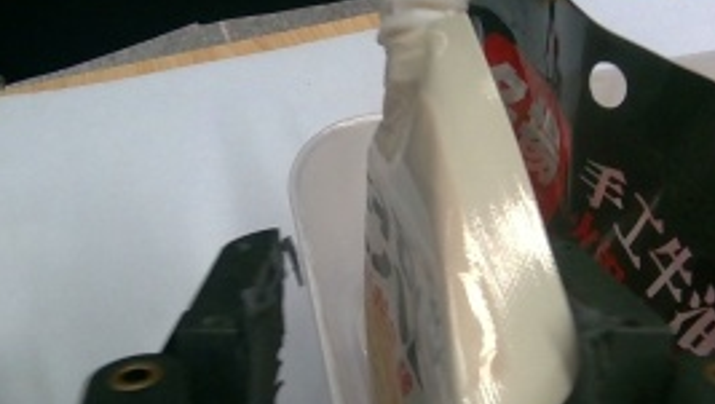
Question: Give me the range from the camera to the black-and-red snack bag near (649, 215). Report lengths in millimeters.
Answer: About 95mm from the camera.

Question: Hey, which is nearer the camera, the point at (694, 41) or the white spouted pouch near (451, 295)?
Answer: Going with the white spouted pouch near (451, 295).

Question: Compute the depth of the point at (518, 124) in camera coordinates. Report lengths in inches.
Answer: Looks like 5.4in.

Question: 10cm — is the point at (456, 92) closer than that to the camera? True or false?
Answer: true

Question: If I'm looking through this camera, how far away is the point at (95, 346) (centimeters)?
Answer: Its depth is about 23.3cm.

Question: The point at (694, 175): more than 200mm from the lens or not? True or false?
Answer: false

